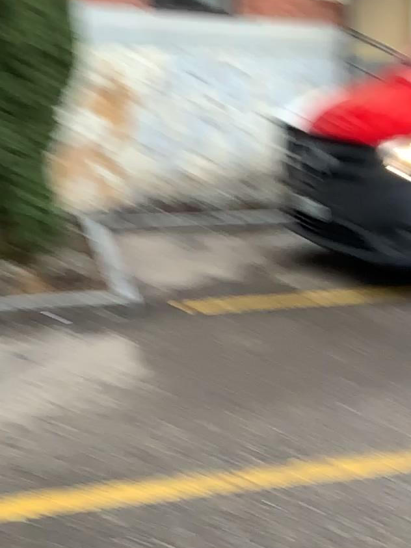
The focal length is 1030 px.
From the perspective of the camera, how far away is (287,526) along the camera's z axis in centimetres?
293

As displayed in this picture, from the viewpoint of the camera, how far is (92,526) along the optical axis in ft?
9.78

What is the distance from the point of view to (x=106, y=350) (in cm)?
478

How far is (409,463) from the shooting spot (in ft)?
10.6

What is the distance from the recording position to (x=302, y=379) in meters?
4.25
